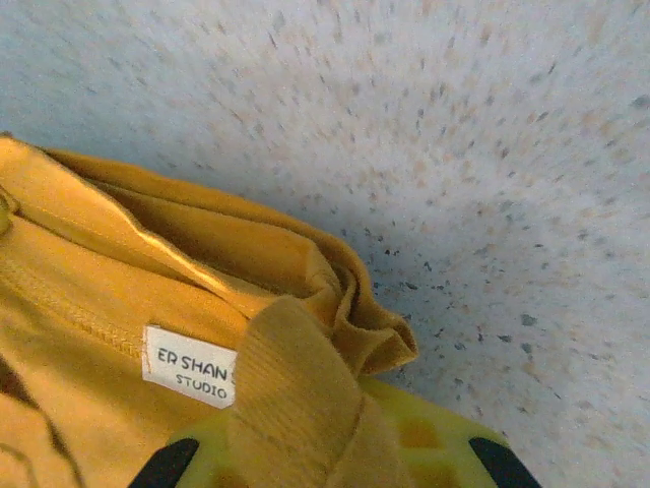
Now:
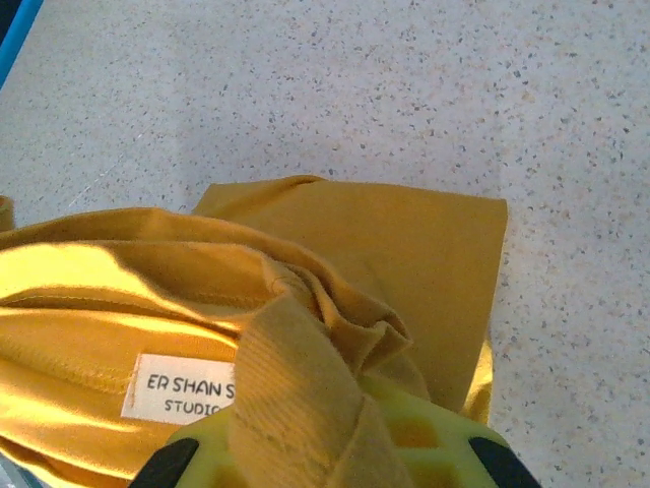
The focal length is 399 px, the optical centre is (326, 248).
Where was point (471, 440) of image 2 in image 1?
on the gripper
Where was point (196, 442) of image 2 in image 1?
on the gripper
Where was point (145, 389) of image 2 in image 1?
moved
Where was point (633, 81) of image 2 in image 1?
out of view
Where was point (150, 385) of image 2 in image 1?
moved
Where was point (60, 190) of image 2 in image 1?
out of view
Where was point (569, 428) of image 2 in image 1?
out of view
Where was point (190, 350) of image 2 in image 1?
moved
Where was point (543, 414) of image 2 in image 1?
out of view
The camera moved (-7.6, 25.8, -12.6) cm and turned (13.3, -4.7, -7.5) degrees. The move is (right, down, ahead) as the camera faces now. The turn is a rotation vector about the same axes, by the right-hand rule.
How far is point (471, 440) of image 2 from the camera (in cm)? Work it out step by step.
Same point in image 1: it moves with the camera, so can't triangulate
Estimated depth ≈ 6.2 cm
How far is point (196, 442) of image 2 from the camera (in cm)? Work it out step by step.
Same point in image 1: it moves with the camera, so can't triangulate
Estimated depth ≈ 6.2 cm
